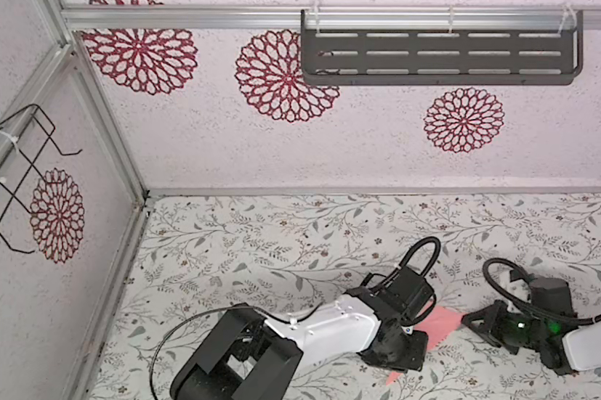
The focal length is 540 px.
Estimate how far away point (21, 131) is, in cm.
81.4
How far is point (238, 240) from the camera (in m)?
1.159
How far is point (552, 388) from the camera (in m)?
0.943
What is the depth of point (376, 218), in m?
1.190
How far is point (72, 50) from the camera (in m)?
0.964
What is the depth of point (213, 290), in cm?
107.1
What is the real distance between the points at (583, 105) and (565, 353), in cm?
58.0
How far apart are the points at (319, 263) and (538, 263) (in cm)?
45.3
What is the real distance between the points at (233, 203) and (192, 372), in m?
0.718
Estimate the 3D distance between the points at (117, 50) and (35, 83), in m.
0.172
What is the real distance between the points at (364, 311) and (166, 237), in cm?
64.8
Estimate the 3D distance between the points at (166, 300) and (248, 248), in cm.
19.1
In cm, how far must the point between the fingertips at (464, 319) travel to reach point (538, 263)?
21.9
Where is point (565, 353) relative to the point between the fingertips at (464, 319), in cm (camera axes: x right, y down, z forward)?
10.3, 1.3, -24.5
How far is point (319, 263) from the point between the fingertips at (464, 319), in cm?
31.6
